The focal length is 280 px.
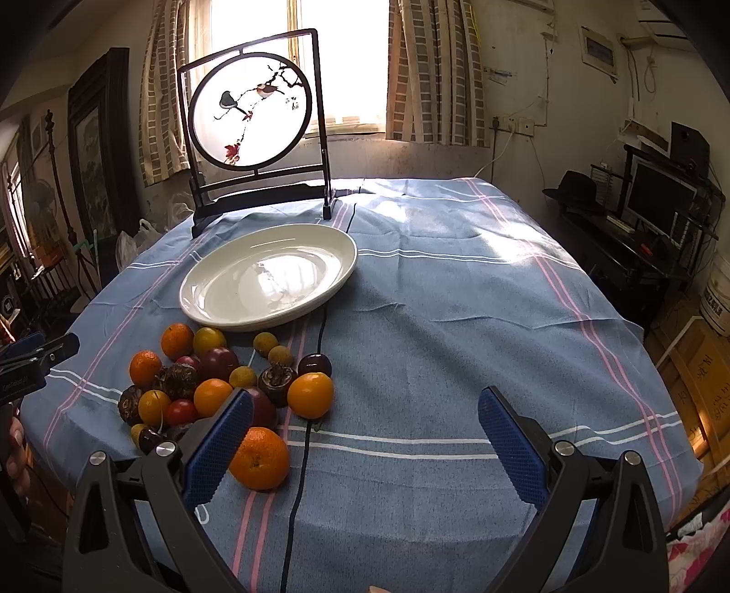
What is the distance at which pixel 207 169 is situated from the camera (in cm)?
119.2

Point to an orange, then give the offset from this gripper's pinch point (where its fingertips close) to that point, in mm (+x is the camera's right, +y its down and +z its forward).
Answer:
(258, 457), offset (-71, 58, 25)

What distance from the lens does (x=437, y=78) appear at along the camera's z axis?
79.7 centimetres

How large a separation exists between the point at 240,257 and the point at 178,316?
0.483 ft

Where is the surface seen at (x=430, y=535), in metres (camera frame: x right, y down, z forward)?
(0.039, 0.139, 0.129)

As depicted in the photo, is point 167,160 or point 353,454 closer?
point 353,454

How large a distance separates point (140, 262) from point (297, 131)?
465 mm

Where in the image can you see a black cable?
(305, 461)

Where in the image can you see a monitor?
[657, 195]

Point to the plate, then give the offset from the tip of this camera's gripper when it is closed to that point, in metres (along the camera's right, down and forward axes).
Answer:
[268, 279], offset (-0.139, -0.081, 0.251)

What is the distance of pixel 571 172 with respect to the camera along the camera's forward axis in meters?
0.902

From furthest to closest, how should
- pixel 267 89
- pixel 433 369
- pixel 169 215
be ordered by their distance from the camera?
pixel 169 215 > pixel 267 89 > pixel 433 369

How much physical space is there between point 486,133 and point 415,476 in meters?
1.212

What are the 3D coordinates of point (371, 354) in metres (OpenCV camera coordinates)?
(0.004, 0.042, 0.266)

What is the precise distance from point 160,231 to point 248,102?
3.713 feet

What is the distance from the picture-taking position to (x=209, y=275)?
15.24 inches

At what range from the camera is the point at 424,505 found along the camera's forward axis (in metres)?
0.149

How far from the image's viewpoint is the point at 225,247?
1.392ft

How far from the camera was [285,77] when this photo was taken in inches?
17.43

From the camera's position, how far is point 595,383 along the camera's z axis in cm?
19.4

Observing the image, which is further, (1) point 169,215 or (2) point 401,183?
(1) point 169,215
